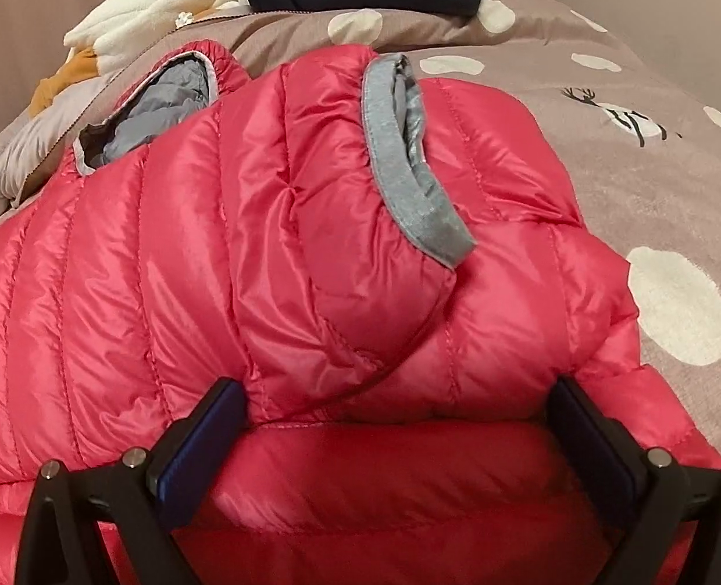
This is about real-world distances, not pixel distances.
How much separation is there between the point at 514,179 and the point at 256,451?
4.54 inches

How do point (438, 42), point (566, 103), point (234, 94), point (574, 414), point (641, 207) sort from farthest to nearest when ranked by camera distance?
point (438, 42) → point (566, 103) → point (641, 207) → point (234, 94) → point (574, 414)

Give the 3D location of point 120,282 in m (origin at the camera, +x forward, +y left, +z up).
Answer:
(0.102, 0.083, 0.003)

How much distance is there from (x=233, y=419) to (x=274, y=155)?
0.252 ft

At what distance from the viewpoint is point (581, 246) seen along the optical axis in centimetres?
9.4

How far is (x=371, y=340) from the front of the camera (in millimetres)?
85

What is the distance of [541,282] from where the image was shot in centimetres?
8.9

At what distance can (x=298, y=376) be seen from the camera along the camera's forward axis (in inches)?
3.57

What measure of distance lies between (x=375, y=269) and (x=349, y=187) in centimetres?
2.1

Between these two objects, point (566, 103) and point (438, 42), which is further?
point (438, 42)

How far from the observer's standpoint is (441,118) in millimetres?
116

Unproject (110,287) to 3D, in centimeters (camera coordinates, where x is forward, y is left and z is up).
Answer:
(10.2, 8.7, 0.1)

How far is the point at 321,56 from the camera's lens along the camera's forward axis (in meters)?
0.097

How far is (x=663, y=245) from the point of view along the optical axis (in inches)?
5.22

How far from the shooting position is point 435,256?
79 mm

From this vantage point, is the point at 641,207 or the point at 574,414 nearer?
the point at 574,414

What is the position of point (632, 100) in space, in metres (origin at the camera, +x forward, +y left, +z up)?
(0.221, -0.246, 0.178)

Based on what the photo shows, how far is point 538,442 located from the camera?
0.085 metres

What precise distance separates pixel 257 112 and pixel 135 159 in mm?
64

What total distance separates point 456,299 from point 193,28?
42.0 centimetres

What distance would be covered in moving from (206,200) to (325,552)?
0.108m

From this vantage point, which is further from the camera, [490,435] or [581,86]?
[581,86]

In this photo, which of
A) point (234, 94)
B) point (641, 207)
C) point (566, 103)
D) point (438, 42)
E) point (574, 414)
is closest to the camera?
point (574, 414)
